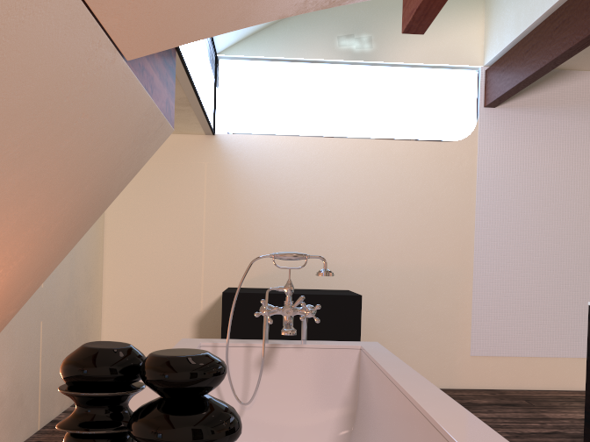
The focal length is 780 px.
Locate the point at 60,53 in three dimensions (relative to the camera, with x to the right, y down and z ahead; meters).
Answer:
(-0.55, -0.39, 1.89)

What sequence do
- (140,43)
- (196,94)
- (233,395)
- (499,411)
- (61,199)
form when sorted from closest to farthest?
(140,43) → (61,199) → (233,395) → (196,94) → (499,411)

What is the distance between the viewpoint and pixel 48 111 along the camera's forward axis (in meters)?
2.08

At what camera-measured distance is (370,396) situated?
2640 mm

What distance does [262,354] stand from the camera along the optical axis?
3.01 metres

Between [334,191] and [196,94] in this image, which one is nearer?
[196,94]

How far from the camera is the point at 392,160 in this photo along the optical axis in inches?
237

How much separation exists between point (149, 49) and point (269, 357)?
1.27 m

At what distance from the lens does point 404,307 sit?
5958 millimetres

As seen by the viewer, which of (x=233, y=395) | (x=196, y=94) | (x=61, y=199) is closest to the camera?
(x=61, y=199)

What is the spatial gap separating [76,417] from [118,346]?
4.5 inches

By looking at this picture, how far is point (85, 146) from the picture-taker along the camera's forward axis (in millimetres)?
2575

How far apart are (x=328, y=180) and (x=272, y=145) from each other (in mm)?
504

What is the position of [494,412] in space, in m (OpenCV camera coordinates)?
(1.32, 1.27, 5.04)

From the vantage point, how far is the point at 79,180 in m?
2.79

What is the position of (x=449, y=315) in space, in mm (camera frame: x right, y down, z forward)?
(1203, 732, 5969)

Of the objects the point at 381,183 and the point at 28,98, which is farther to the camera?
the point at 381,183

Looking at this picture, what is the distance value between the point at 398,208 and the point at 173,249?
1.74 meters

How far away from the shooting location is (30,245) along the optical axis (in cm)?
286

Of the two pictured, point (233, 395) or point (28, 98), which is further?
point (233, 395)

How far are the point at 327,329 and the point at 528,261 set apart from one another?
2040mm

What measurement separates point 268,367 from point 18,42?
1.69 m

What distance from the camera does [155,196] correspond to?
5.93m
